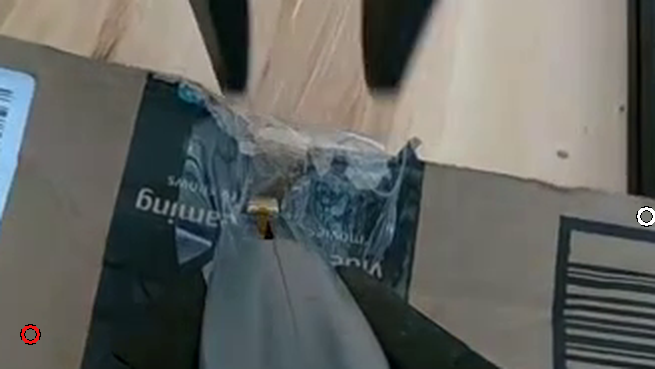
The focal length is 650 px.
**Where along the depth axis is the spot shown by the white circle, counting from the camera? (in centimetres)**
Roughly 19.7 cm

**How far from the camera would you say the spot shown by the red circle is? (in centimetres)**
Roughly 13.7 cm

